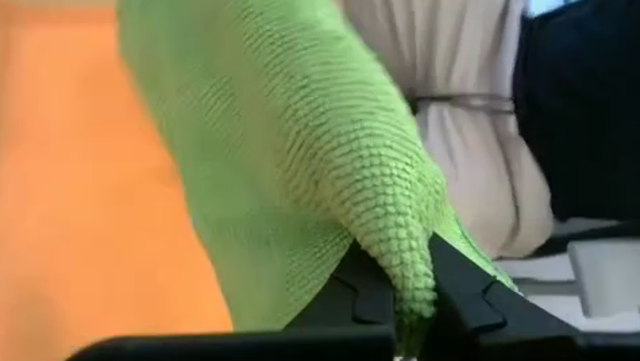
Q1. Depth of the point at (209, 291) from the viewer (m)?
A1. 0.194 m

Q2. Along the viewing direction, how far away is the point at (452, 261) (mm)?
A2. 80 mm

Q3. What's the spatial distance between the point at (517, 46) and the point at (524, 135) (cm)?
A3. 13.8 cm

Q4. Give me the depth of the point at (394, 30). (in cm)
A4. 60.4 cm

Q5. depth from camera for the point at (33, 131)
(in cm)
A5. 17.6 cm

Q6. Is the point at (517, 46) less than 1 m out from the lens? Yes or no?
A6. yes

